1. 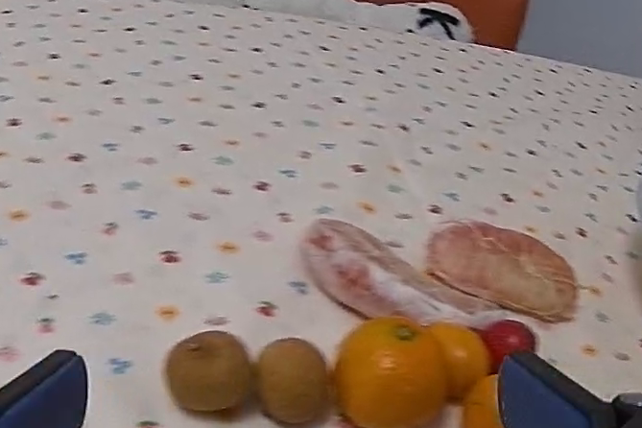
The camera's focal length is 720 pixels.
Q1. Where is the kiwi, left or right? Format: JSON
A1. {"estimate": "left"}

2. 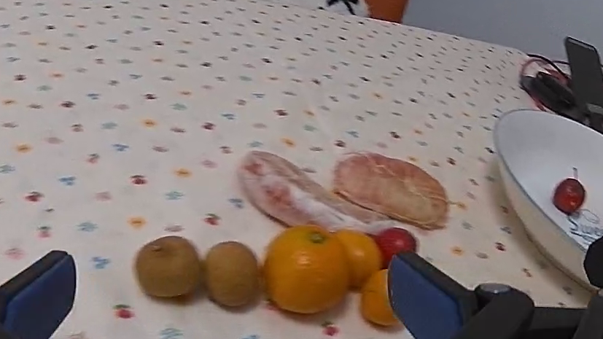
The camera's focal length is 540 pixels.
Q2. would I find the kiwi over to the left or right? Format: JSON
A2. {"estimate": "left"}

